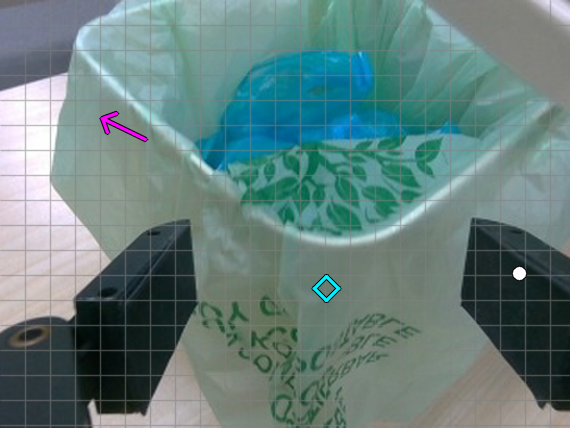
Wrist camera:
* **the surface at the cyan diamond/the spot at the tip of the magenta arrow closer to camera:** surface at the cyan diamond
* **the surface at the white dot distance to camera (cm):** 8
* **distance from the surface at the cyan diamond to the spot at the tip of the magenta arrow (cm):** 11
